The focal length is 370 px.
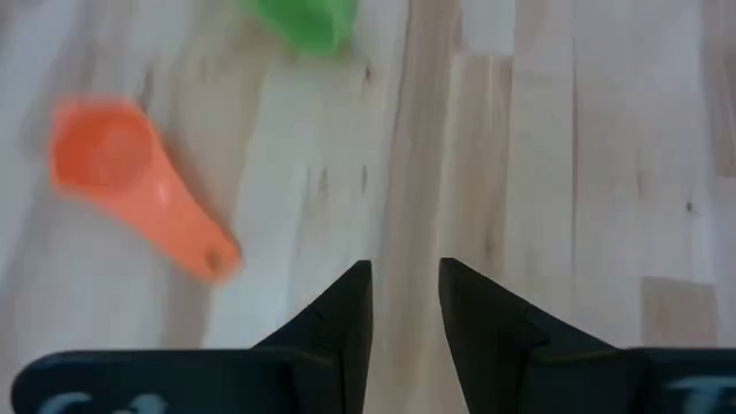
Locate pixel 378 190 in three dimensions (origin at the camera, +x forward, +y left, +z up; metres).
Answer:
(0.246, -0.005, 0.014)

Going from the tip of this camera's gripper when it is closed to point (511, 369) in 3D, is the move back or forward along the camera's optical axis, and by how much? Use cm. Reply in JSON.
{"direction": "back", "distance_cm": 4.7}

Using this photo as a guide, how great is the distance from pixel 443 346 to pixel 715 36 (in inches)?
11.93

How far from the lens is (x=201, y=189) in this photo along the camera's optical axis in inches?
9.67

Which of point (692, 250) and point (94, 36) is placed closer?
point (692, 250)

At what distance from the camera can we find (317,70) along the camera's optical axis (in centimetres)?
26.7

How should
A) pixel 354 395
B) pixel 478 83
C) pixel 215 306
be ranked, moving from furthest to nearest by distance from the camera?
pixel 478 83
pixel 215 306
pixel 354 395

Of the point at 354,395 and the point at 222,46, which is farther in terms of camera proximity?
the point at 222,46

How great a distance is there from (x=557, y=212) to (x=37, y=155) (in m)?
0.351

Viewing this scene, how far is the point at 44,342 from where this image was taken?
8.76 inches

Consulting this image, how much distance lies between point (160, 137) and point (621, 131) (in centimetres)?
31.9

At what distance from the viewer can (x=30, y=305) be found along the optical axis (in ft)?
0.746

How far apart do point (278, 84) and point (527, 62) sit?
180 mm

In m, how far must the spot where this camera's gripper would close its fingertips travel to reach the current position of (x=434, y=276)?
0.128

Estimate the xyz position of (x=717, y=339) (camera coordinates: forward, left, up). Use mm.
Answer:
(223, -209, -78)

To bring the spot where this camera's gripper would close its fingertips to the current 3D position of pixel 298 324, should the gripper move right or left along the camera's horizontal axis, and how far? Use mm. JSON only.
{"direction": "left", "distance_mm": 23}

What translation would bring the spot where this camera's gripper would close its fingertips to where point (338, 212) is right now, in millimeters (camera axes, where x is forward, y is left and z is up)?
(133, 31, 18)

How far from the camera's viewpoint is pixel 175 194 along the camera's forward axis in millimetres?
221

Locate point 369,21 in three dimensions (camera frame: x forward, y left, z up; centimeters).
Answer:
(27.7, 0.1, 14.2)

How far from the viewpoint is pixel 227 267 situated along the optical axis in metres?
0.233

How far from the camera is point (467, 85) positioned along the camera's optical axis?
0.264 m

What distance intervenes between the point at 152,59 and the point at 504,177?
0.867 ft

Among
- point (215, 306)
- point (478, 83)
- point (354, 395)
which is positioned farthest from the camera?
point (478, 83)

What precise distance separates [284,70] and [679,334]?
1.011 feet

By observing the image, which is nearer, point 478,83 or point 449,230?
point 449,230

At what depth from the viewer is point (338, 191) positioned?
0.245 metres

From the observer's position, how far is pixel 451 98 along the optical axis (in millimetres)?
262
